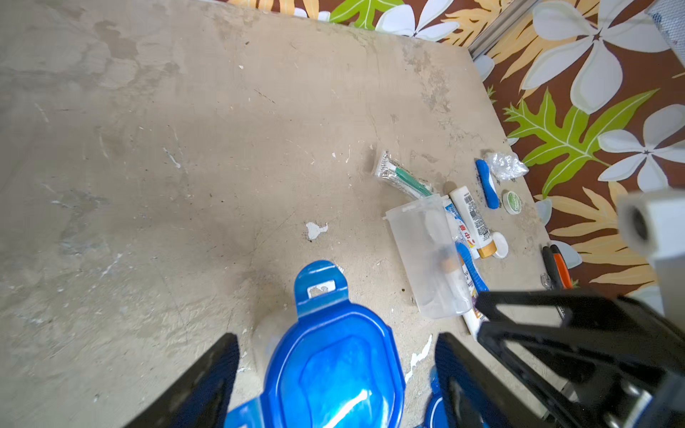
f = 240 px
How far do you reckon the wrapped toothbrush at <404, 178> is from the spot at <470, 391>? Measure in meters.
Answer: Roughly 0.317 m.
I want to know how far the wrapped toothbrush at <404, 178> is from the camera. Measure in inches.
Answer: Roughly 14.5 in.
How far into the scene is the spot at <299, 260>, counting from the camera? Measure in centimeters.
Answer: Roughly 28.9 cm.
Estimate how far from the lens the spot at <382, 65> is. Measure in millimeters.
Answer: Roughly 457 mm.
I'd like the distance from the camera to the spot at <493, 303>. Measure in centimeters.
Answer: Roughly 19.3 cm.
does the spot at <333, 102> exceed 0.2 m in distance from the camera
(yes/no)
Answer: Yes.
